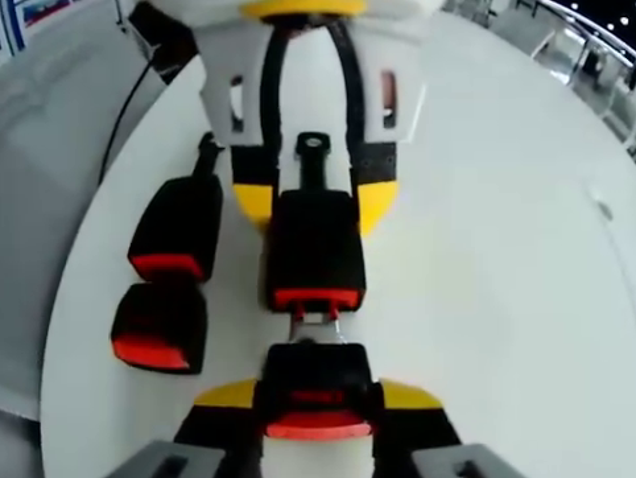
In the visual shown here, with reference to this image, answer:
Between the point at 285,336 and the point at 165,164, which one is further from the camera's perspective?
the point at 165,164

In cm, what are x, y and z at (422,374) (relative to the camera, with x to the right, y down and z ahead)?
(5.9, 7.3, 13.4)

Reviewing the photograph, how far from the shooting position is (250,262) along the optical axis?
6.62 inches

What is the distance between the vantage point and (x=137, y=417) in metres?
0.109

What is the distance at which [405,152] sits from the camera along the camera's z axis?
236 mm

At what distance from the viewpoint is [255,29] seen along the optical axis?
0.081 m

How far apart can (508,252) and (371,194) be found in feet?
0.429

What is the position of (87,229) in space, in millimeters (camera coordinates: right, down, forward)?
(-196, -13, 180)

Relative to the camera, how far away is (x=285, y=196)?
0.166 meters

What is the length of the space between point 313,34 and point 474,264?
52.4cm

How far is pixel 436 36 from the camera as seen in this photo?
564 millimetres

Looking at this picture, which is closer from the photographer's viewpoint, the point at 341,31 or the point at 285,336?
the point at 341,31

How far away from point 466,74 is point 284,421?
0.561 m

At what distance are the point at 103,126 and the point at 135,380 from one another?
0.925ft

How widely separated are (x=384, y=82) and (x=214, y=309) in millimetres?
146

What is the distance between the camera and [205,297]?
154mm

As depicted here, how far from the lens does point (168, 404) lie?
0.384 ft

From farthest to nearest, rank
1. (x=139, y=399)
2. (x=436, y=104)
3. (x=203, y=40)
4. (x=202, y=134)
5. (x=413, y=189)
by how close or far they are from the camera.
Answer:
1. (x=436, y=104)
2. (x=202, y=134)
3. (x=413, y=189)
4. (x=139, y=399)
5. (x=203, y=40)

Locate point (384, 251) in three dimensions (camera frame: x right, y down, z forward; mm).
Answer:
(43, 8, 177)

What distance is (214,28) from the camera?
0.256 ft

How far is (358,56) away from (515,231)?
0.192m

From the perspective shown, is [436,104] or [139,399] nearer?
[139,399]

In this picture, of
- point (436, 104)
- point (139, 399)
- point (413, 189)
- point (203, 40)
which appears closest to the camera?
point (203, 40)
